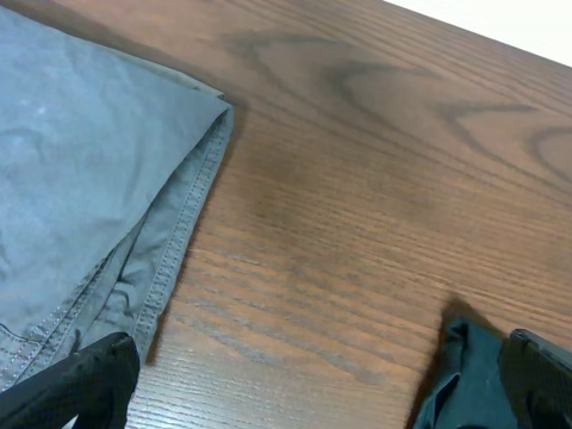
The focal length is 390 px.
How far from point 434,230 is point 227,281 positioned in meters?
0.180

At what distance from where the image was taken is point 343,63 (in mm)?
353

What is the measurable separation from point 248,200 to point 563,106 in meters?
0.334

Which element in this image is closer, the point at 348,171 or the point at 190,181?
the point at 190,181

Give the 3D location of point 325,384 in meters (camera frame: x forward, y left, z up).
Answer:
(0.292, -0.031, -0.129)

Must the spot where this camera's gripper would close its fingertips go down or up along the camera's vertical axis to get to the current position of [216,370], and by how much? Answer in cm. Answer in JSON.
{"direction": "down", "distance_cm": 7.9}

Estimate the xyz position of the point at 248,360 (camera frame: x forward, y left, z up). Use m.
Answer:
(0.290, 0.027, -0.108)

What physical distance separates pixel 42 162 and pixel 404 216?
0.267 meters

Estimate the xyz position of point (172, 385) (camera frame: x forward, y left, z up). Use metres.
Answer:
(0.282, 0.080, -0.122)

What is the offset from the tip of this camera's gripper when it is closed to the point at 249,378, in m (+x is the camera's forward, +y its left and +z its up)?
(0.193, 0.034, -0.087)

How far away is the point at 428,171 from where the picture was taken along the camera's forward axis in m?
0.339

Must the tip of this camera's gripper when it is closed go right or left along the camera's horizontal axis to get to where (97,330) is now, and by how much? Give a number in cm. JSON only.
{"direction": "left", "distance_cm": 12.5}

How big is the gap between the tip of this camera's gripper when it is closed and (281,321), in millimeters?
210

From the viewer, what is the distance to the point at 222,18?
0.349m

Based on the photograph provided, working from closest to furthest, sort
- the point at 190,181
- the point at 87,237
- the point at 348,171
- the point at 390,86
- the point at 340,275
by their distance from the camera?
the point at 87,237 < the point at 190,181 < the point at 340,275 < the point at 348,171 < the point at 390,86

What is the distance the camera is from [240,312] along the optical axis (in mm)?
297

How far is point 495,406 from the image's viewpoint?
30.0cm

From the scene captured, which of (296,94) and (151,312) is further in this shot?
(296,94)

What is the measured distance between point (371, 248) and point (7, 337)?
0.248 metres

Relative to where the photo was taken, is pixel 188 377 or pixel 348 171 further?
pixel 348 171

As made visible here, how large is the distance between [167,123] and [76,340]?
0.146 m

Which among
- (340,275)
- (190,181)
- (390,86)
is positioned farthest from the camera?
(390,86)

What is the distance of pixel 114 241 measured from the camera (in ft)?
0.809

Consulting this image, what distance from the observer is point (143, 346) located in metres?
0.258

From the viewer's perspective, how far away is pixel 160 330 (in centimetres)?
28.8

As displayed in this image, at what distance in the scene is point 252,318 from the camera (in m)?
0.297

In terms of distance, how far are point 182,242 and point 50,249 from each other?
0.077m
